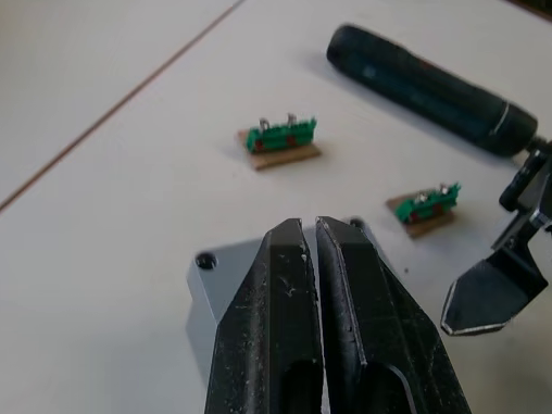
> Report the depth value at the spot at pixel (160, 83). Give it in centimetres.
Roughly 28.2 centimeters from the viewpoint.
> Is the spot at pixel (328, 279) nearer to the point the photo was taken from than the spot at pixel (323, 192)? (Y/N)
Y
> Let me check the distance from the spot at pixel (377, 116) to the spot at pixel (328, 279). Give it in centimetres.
It comes to 28.2 centimeters.
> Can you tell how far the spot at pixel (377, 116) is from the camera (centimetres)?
33.6 centimeters.
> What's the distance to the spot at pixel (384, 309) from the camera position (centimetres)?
6.6 centimeters or so.
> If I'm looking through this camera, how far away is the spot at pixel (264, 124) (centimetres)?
Its depth is about 25.9 centimeters.
